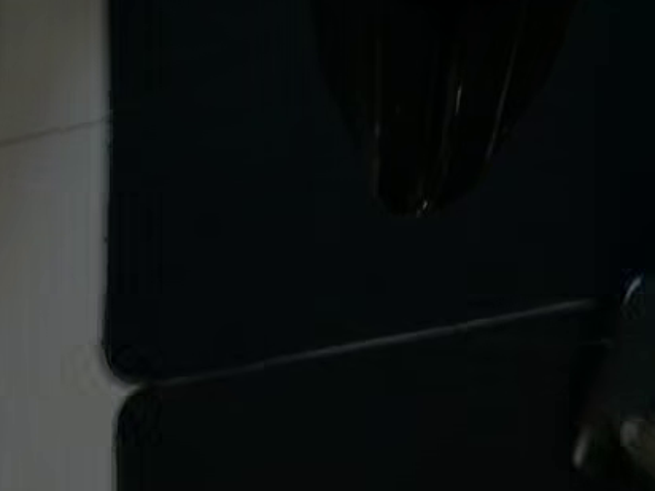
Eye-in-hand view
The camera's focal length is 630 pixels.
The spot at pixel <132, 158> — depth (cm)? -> It's roughly 82.7 cm from the lens.
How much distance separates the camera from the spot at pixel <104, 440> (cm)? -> 69.1 cm.
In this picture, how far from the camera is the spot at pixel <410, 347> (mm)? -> Looks like 641 mm.
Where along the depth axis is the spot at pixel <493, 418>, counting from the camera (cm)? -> Depth: 59.1 cm.
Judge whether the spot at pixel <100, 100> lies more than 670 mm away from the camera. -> yes
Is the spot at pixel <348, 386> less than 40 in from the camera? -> yes
